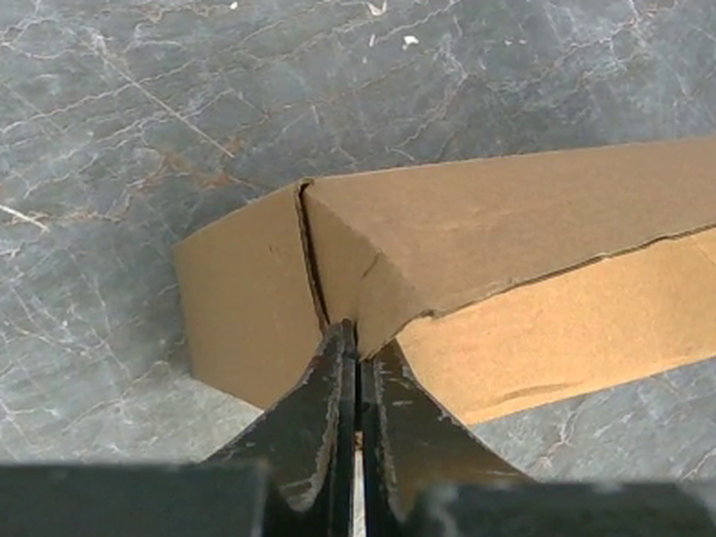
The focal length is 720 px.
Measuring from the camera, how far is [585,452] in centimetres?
39.9

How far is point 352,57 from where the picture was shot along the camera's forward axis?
37.2 centimetres

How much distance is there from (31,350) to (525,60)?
305 millimetres

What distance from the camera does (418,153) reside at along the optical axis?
14.99 inches

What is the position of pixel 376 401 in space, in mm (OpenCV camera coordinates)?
(3, 19, 101)

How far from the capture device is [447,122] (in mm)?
390

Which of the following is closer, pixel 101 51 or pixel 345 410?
pixel 345 410

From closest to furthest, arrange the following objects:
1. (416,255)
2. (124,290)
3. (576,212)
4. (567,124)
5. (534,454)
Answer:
(416,255) → (576,212) → (124,290) → (534,454) → (567,124)

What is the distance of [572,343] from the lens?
0.638 ft

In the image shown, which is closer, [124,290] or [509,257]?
[509,257]

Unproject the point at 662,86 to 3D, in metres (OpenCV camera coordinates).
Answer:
(0.198, -0.118, 0.456)

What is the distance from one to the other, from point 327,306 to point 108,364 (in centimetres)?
18.4

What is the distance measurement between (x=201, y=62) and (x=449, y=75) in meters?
0.137

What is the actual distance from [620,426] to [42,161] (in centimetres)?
33.5

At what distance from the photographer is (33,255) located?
0.304 metres

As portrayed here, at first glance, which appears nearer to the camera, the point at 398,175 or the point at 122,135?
the point at 398,175

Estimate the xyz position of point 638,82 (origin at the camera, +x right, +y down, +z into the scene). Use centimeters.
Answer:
(17.9, -11.9, 44.8)

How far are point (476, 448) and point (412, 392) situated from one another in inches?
0.86

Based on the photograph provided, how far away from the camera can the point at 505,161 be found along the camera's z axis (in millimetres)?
179

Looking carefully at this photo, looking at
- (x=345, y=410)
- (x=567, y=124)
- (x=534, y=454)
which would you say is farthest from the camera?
(x=567, y=124)

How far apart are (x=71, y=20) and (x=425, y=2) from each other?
7.32 inches

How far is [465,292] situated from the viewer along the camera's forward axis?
0.123m

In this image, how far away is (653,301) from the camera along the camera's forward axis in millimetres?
209
